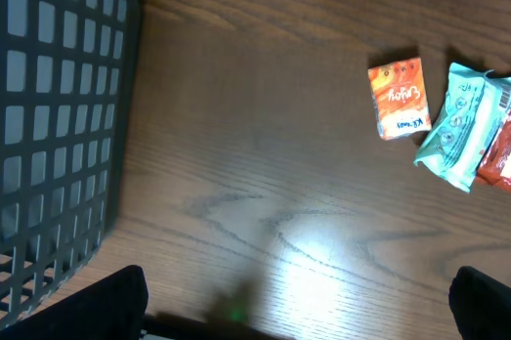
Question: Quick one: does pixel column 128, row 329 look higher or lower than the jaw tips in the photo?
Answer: Lower.

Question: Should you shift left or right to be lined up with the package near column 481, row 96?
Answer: Right.

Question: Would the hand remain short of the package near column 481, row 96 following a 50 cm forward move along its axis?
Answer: Nope.

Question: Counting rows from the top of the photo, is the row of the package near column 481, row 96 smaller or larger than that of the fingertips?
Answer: Smaller.

